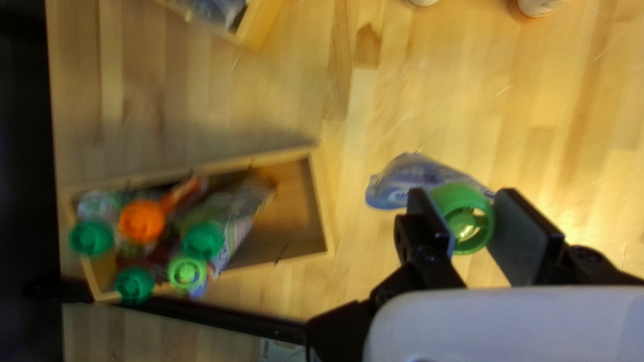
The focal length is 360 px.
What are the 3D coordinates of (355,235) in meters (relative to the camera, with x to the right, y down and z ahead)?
(0.043, 0.058, 0.435)

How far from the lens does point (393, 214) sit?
42.2 cm

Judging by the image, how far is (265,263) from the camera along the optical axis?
384 mm

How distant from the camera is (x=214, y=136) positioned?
17.12 inches

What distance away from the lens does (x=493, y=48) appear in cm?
37.3

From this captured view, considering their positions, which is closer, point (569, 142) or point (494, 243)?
point (494, 243)

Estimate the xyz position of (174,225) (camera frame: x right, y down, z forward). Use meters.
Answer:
(-0.131, 0.033, 0.317)

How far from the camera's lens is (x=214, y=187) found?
1.239ft

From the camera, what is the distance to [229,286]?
477 mm

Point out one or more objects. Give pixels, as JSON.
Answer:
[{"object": "baby food box", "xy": [429, 180]}]

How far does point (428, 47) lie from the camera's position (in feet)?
1.25

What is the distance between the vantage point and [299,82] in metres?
0.41

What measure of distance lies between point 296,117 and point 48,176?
0.51m

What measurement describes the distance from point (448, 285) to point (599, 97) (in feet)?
1.27

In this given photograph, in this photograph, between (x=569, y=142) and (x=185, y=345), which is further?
(x=185, y=345)

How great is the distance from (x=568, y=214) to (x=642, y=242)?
0.08 meters

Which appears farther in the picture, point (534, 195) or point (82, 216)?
point (534, 195)

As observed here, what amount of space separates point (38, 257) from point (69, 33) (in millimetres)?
421
